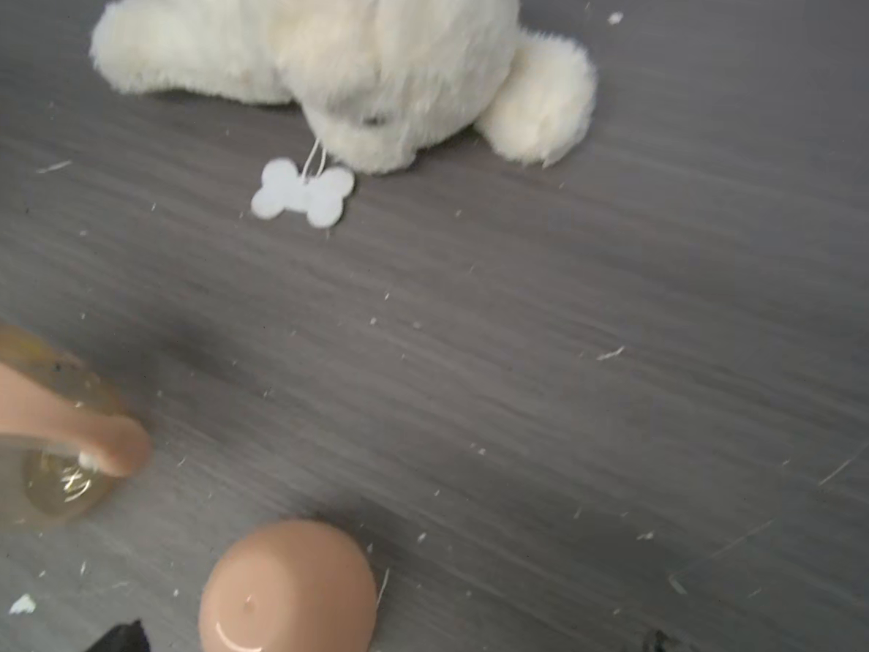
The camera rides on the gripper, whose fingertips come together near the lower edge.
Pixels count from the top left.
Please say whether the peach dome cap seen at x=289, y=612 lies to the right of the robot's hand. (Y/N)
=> N
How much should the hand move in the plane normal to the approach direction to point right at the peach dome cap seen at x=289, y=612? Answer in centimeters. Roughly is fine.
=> 4 cm left, 4 cm down
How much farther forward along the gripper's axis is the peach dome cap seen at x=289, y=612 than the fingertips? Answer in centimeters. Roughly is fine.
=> ~4 cm
